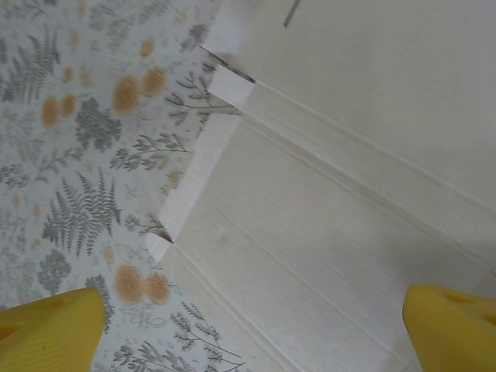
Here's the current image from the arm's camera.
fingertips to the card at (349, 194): 5 in
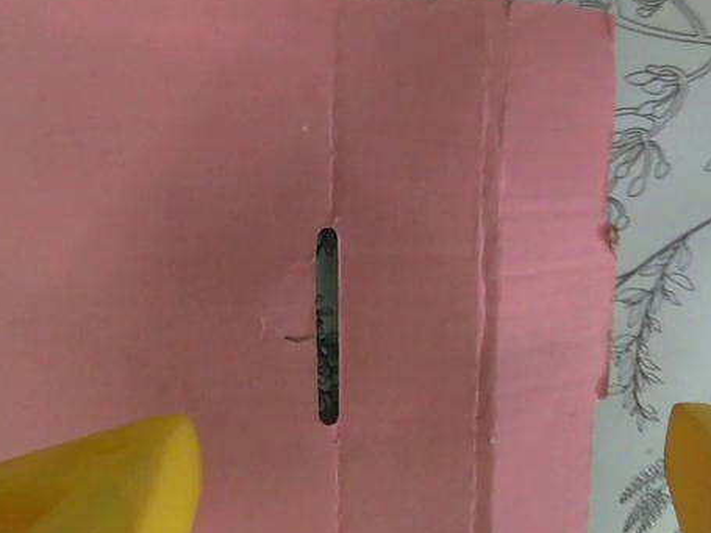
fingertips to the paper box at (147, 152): 3 in
